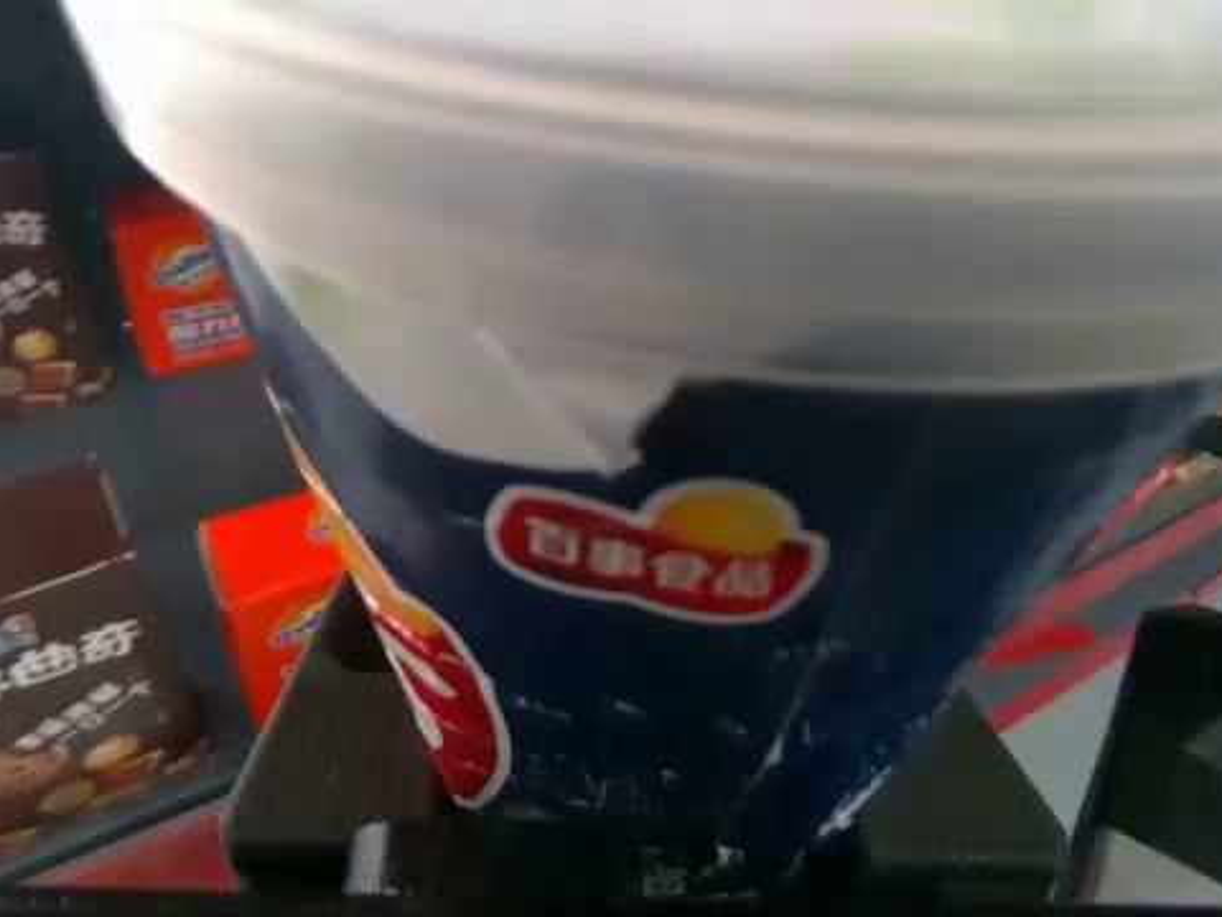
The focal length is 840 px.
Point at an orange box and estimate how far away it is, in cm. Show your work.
Position in the image: (176, 289)
Edges: (152, 189), (200, 366)
Size in the image = sqrt((200 - 152)**2 + (366 - 189)**2) = 183 px
Real size ~ 10.1 cm
Depth = focal length * real size / size in the image = 840 * 10.1 / 183 = 46.4 cm
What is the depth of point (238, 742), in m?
0.35
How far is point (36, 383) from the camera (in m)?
0.43
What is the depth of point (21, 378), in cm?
42.5
